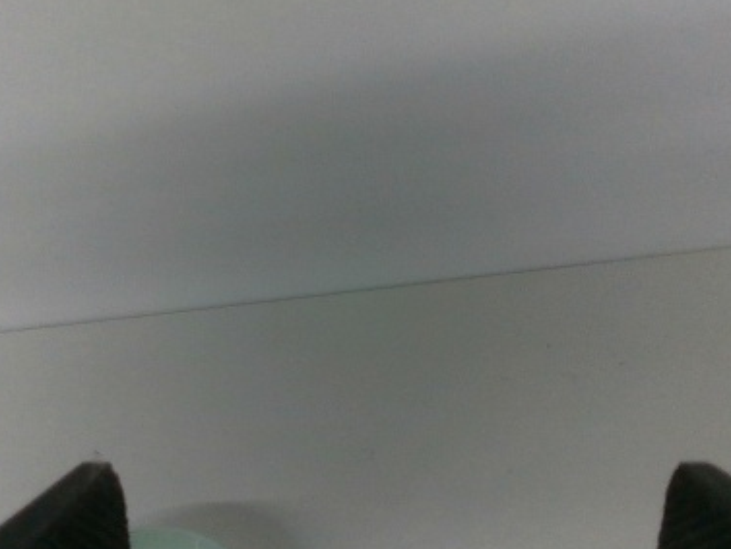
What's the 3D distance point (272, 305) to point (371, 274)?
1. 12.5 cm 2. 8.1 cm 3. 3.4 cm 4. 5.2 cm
2.
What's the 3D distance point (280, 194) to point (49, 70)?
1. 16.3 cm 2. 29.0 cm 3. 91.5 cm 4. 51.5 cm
1.
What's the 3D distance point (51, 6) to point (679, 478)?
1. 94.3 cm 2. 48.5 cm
2.
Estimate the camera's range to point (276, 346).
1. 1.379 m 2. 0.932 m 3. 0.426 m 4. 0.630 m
4.
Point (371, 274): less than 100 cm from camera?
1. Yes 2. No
1.
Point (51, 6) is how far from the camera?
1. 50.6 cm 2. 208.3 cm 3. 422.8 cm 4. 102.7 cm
1.
